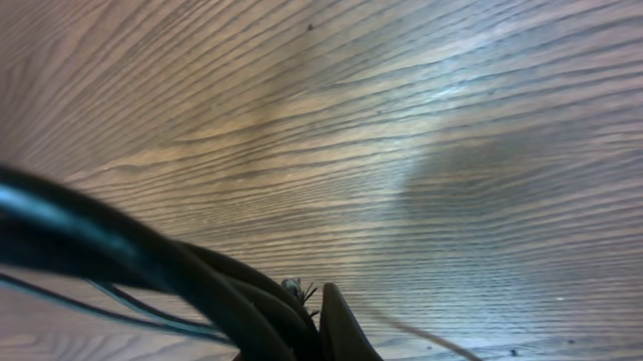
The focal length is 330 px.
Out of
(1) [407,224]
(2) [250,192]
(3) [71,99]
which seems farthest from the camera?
(3) [71,99]

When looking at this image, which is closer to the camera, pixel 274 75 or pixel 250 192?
pixel 274 75

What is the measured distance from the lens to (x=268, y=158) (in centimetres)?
22.1

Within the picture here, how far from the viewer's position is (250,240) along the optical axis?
9.41 inches

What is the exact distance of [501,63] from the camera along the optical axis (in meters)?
0.160

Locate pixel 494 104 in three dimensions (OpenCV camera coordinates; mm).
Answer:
(89, -38, 164)

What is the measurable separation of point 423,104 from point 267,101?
0.098 m

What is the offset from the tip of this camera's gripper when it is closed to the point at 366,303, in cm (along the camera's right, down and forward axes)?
(3.1, 4.6, 11.6)

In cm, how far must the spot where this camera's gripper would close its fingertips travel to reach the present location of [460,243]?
11.8

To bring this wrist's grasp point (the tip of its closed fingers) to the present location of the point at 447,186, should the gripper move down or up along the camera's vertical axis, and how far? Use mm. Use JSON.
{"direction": "up", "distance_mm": 31}

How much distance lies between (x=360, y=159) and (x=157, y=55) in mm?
175

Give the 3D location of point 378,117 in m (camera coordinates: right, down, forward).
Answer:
(0.034, -0.035, 0.188)

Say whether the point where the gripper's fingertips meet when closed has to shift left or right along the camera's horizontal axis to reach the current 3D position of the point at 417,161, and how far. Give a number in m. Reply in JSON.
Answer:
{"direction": "right", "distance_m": 0.056}

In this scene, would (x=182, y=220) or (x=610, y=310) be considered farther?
(x=182, y=220)

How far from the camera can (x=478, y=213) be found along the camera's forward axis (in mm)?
175

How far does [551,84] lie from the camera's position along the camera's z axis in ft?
0.503

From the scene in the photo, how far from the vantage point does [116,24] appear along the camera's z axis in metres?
0.256

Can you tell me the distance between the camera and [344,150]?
19.9cm

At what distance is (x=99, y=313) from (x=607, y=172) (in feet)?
1.387

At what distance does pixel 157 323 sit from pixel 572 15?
368 mm

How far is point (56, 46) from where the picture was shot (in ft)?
0.947

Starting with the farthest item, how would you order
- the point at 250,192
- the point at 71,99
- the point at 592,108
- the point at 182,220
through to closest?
the point at 71,99 > the point at 182,220 > the point at 250,192 > the point at 592,108

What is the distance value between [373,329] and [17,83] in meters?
0.402

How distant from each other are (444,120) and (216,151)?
0.156 m

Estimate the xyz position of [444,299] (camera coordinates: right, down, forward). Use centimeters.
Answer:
(7.4, 7.1, 19.0)

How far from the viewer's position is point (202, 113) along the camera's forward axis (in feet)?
0.777

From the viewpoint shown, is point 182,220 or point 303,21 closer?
point 303,21
